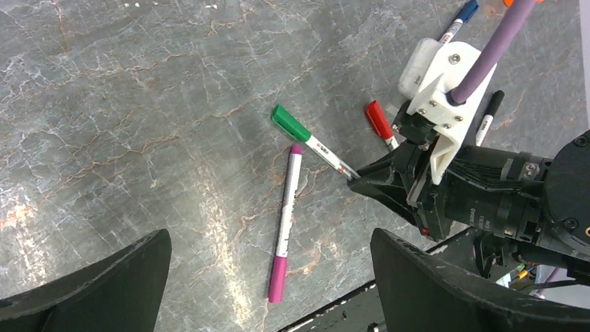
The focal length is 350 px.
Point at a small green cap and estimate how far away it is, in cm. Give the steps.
Position in the image: (282, 118)
Endpoints: (273, 110), (306, 140)
Apparent size = √((306 - 273)² + (140 - 110)²) = 45 px
Real size ≈ 4.0 cm
Depth = focal length · real size / apparent size = 350 · 4.0 / 45 = 31.1 cm
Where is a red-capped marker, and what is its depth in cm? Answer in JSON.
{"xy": [374, 111], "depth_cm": 35.3}
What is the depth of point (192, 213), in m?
0.279
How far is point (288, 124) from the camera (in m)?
0.304
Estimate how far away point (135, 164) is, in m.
0.257
